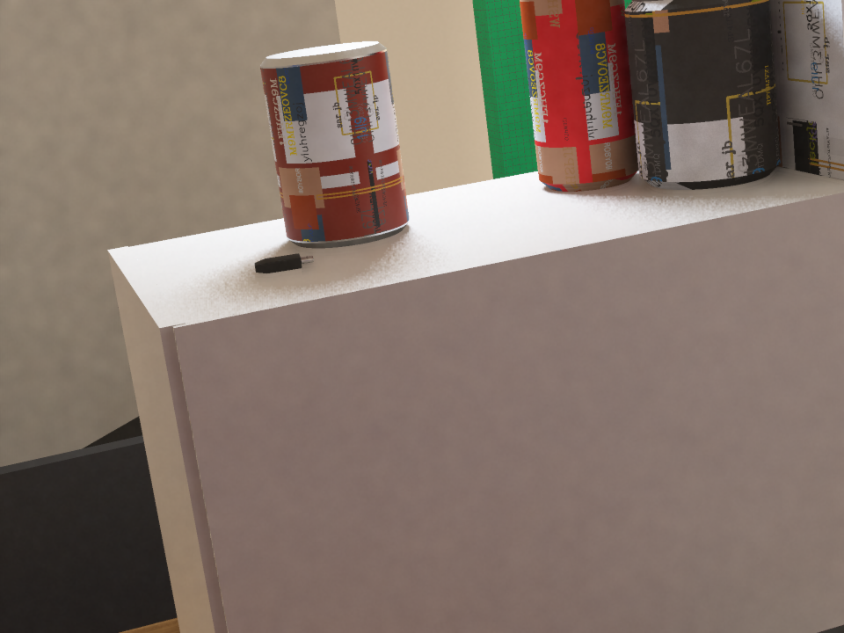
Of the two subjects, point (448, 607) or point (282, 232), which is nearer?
point (448, 607)

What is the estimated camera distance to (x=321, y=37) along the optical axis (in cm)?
587.2

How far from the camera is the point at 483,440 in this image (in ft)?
2.455

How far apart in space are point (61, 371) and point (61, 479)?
3.343m

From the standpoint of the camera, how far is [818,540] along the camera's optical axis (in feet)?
2.723

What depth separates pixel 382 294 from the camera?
71.4cm

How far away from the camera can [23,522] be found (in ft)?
3.966

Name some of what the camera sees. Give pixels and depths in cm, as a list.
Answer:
- can (336,144): 79.9 cm

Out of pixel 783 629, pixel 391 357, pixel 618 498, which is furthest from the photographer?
pixel 783 629

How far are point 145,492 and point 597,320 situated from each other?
1.988 feet

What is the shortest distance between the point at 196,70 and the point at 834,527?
450.1 cm

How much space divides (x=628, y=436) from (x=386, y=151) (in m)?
0.212

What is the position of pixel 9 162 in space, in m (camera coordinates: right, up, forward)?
(-1.234, 0.461, 4.245)

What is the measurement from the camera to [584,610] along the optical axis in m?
0.789

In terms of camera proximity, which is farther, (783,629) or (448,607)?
(783,629)

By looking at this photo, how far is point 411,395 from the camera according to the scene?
73.0cm

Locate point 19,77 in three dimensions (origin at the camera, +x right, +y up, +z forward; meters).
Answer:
(-1.213, 0.720, 4.285)

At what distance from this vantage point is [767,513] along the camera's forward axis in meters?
0.815
